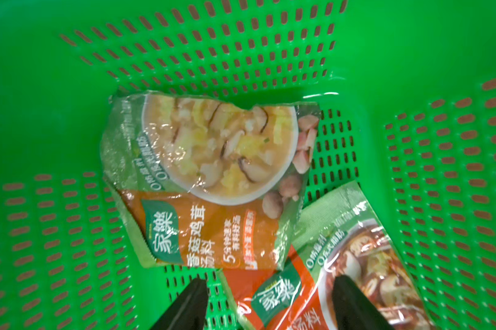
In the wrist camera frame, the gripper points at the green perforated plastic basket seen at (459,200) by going up.
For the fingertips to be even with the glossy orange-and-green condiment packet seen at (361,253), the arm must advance 5.3 cm.
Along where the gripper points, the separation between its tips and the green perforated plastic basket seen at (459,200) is 2.8 cm.
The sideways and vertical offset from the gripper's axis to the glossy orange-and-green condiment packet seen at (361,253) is 7.0 cm right and 4.5 cm down.
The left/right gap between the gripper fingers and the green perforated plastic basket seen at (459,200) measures 10.1 cm right.
